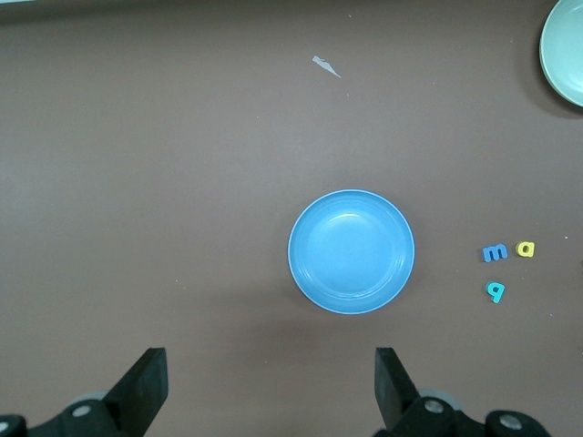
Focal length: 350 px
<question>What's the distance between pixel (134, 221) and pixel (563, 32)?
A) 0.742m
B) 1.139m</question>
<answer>A) 0.742m</answer>
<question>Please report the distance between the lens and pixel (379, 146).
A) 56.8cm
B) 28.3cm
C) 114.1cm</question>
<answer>A) 56.8cm</answer>
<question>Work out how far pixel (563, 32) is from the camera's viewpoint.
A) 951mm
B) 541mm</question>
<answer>B) 541mm</answer>
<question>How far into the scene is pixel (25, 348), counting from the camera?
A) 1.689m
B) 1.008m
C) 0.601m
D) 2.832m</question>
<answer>C) 0.601m</answer>
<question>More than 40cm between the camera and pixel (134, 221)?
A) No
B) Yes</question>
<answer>B) Yes</answer>
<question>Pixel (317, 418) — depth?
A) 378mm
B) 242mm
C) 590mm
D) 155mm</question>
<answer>C) 590mm</answer>
